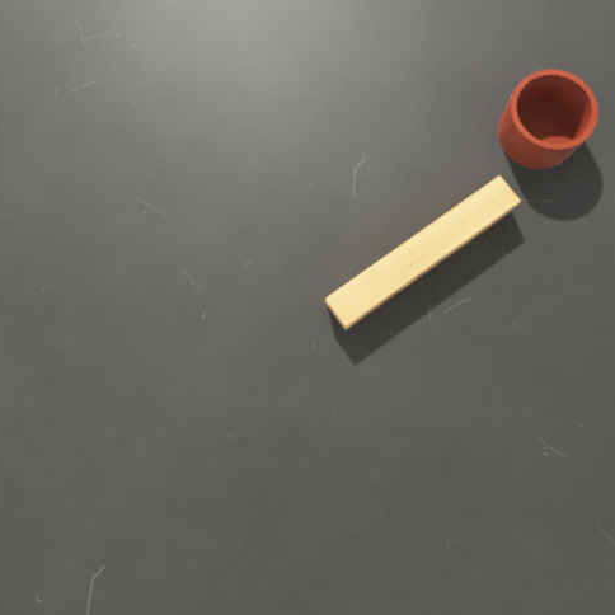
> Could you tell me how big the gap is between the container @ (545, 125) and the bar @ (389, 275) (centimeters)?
~1.7 cm.
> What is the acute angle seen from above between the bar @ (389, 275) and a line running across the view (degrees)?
~35 deg.
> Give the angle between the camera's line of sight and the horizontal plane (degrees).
~80 deg.
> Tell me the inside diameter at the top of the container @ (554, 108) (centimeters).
~3.4 cm.
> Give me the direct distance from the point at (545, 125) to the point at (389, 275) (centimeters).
~11.0 cm.
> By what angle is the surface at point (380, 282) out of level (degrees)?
~0 deg.
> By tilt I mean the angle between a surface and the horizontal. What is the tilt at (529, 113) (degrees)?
~0 deg.
